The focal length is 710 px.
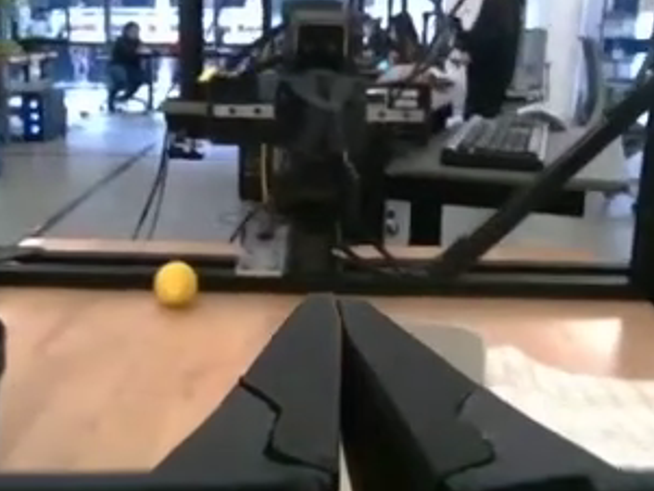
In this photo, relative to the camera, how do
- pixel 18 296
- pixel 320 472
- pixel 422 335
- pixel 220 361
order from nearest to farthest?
1. pixel 320 472
2. pixel 422 335
3. pixel 220 361
4. pixel 18 296

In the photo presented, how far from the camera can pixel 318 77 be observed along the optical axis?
58.8 cm

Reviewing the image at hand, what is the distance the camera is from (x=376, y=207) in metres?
1.10

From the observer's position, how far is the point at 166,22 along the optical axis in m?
4.80

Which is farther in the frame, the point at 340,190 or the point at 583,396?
the point at 340,190

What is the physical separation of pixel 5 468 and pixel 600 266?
66.1 centimetres

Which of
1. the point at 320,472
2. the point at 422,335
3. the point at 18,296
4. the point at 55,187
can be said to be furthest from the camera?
the point at 55,187

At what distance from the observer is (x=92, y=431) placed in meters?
0.50

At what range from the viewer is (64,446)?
477 mm

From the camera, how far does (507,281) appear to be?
2.558 ft

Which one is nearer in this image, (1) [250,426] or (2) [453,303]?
(1) [250,426]

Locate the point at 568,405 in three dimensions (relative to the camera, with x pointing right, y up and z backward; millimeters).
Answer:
(174, -116, -531)

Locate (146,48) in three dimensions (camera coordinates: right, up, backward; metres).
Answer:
(-1.281, 1.393, -4.840)

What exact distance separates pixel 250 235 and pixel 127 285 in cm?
18.4

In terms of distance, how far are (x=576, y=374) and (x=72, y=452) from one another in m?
0.39

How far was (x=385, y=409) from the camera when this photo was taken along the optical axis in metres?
0.08

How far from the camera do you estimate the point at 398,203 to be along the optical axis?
1124 millimetres

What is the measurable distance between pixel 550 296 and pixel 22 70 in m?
5.03

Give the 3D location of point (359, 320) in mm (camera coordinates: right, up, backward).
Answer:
(4, -10, -97)

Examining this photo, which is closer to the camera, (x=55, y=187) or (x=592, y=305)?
(x=592, y=305)

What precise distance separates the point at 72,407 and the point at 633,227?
0.59 metres

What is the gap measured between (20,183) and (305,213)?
4180 mm

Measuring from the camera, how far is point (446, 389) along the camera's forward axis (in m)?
0.08
